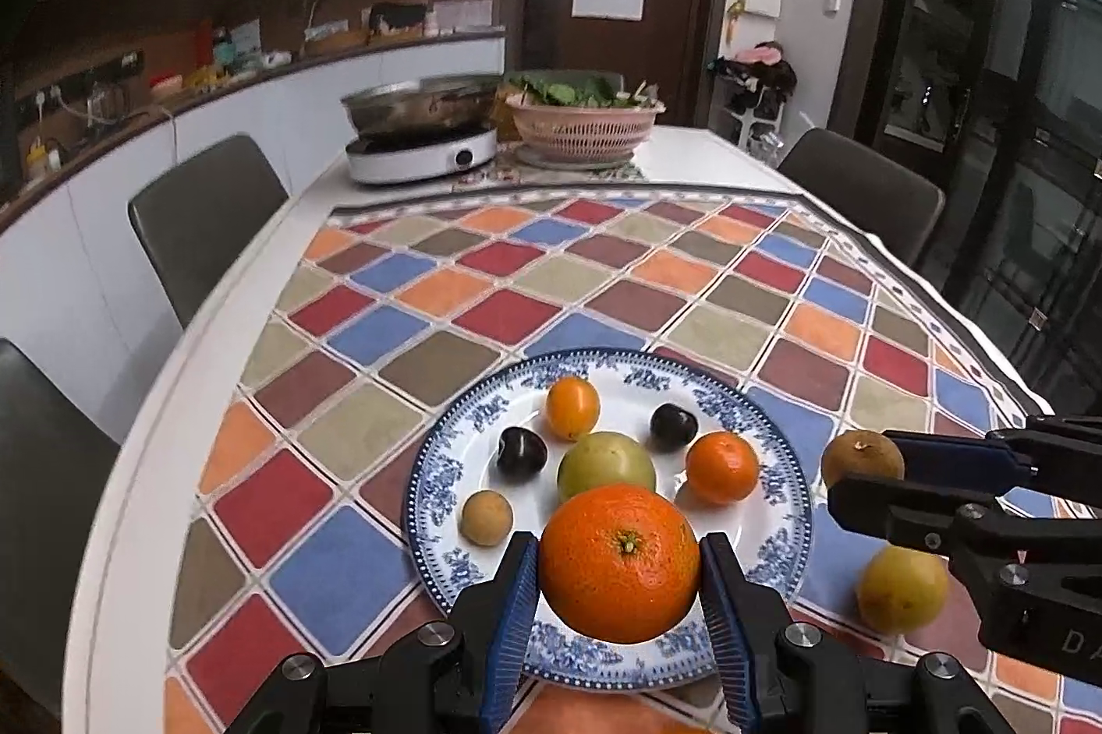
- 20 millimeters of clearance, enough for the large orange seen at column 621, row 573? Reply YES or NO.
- NO
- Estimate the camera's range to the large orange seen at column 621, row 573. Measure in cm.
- 9.8 centimeters from the camera.
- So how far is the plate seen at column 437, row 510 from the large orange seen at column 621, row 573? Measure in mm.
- The distance is about 161 millimeters.
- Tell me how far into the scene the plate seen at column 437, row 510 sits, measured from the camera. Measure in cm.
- 22.9 centimeters, roughly.
